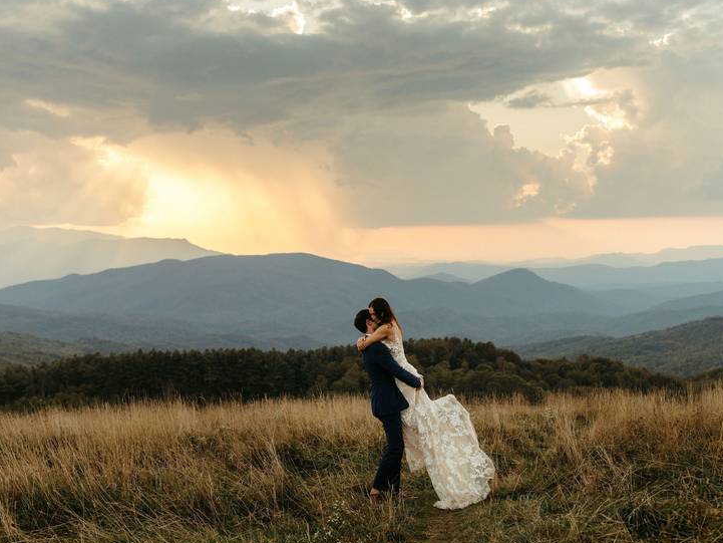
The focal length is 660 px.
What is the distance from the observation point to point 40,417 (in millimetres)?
15322

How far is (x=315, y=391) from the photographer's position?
47047 mm

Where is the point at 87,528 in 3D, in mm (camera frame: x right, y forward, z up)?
(-2856, 7114, -2692)

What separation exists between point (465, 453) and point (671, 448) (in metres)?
2.65

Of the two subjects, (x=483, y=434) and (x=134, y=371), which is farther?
(x=134, y=371)

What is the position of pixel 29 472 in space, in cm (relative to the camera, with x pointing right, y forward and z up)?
(-440, 907, -267)

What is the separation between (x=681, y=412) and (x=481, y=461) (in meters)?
3.94

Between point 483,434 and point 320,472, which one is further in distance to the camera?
point 483,434

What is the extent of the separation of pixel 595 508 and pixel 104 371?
53.4 metres

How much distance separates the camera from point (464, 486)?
8763mm

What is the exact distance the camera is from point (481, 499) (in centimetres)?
871

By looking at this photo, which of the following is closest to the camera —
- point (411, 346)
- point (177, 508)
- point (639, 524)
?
point (639, 524)

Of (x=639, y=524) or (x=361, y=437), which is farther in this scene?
(x=361, y=437)

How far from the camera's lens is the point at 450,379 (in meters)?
41.0

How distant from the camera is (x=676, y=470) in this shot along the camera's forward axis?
752 centimetres

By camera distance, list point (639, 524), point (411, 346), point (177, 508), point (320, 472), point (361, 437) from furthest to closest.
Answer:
point (411, 346) > point (361, 437) > point (320, 472) > point (177, 508) > point (639, 524)

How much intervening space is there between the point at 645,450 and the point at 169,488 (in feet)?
20.4

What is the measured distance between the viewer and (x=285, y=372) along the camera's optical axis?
175ft

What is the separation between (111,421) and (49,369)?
4343 cm

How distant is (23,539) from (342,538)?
125 inches

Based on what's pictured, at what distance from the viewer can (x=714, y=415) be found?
972 centimetres

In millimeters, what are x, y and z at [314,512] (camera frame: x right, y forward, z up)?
(-549, 7890, -2856)

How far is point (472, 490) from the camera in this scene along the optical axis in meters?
8.74
